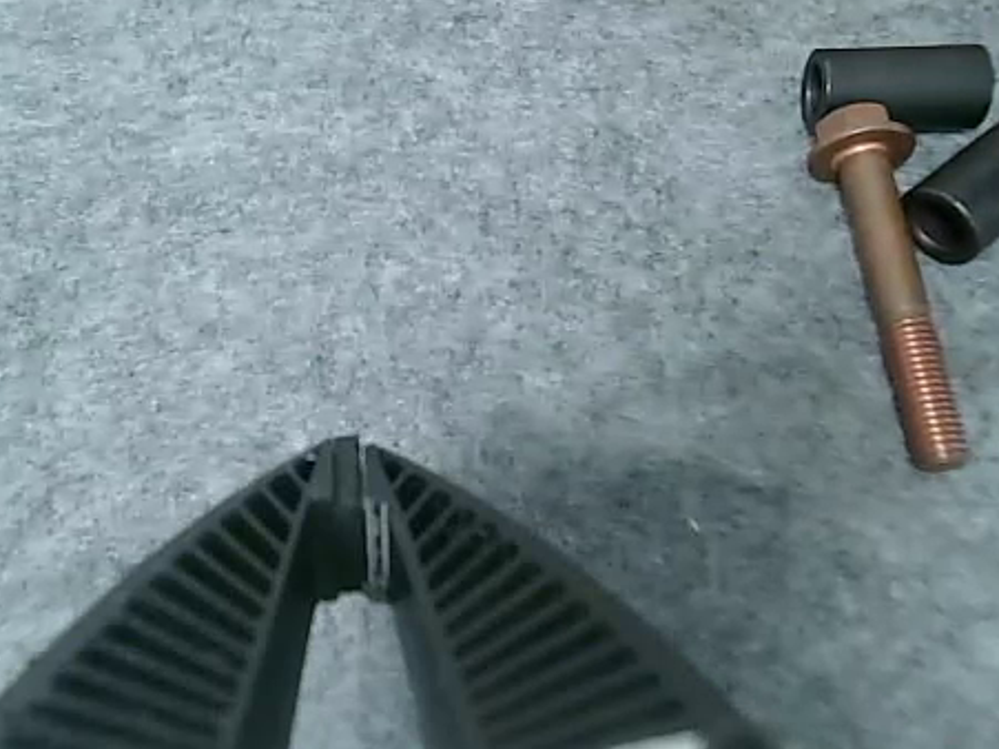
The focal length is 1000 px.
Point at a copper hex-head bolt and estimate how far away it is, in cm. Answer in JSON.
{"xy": [860, 147], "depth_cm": 20.5}
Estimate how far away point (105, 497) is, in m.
0.192
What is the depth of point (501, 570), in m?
0.104
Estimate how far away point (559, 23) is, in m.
0.247
